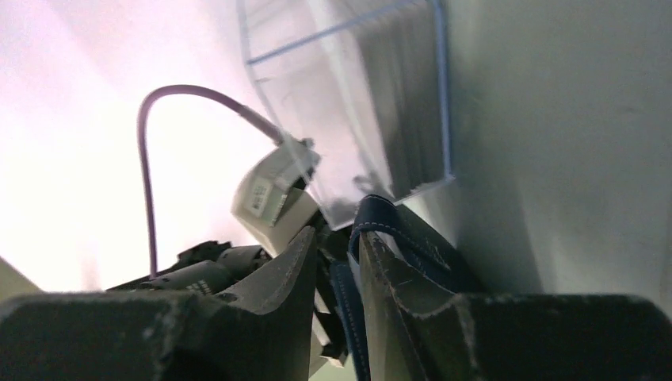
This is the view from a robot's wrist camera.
**Question:** what depth is the surface at x=188, y=58 at
Use a full sentence.
**Answer:** The camera is separated from the surface at x=188, y=58 by 68.9 centimeters.

**Question:** Give the 3D distance separating the surface at x=611, y=247 and the surface at x=410, y=193. Use a full sentence.
**Answer:** The surface at x=410, y=193 lies at a distance from the surface at x=611, y=247 of about 9.6 centimeters.

**Question:** How far back from the lens is the surface at x=109, y=58? Use a full sentence.
**Answer:** Along the camera's viewing axis, the surface at x=109, y=58 is 66.6 centimeters out.

**Question:** Distance between the surface at x=273, y=204 and the surface at x=109, y=58 please
Use a full sentence.
**Answer:** The direct distance between the surface at x=273, y=204 and the surface at x=109, y=58 works out to 67.6 centimeters.

